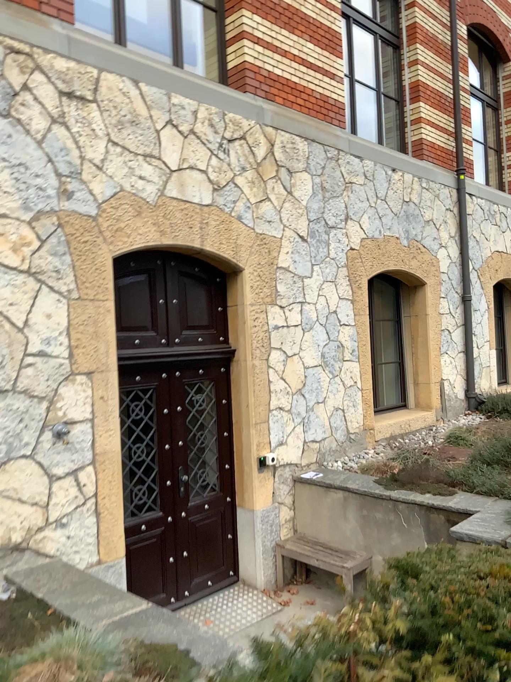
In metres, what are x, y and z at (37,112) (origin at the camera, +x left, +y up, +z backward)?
(1.42, 1.45, -3.70)

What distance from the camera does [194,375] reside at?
4930 millimetres

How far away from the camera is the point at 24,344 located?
358cm

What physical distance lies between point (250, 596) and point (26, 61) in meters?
4.45

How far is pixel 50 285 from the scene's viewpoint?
3719 millimetres

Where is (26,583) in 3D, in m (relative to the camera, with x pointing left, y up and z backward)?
(1.27, -1.39, -3.15)

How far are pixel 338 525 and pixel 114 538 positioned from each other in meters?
1.98

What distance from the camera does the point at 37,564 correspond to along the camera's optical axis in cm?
328

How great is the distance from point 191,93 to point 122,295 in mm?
1741

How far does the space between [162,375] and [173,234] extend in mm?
1155

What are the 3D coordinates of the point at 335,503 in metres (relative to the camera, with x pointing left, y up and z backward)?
(-0.72, -1.50, -4.99)

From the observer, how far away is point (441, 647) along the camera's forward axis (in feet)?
4.06

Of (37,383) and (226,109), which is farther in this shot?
(226,109)

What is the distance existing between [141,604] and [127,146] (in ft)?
10.1

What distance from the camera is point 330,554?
15.8ft

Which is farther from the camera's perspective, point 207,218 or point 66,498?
point 207,218

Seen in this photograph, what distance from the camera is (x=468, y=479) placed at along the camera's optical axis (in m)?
4.61

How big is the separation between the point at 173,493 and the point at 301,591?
135 cm

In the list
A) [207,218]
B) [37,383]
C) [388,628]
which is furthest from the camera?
[207,218]

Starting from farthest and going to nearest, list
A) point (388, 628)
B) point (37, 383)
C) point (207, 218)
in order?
point (207, 218) → point (37, 383) → point (388, 628)

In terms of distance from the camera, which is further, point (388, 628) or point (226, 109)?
point (226, 109)

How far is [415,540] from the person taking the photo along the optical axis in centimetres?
441

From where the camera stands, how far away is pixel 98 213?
13.1ft
